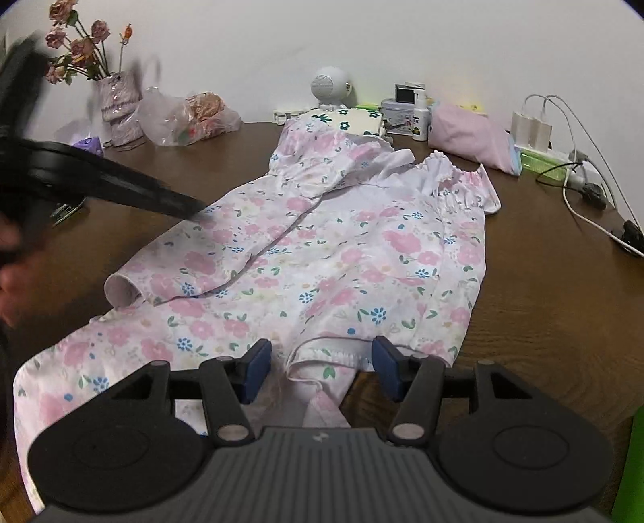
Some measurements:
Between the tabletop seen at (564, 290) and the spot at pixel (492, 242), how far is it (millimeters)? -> 83
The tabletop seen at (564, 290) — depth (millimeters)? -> 195
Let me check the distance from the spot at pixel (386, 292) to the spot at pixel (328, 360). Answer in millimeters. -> 54
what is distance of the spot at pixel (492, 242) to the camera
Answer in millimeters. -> 248
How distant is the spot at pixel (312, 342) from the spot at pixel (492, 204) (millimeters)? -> 253
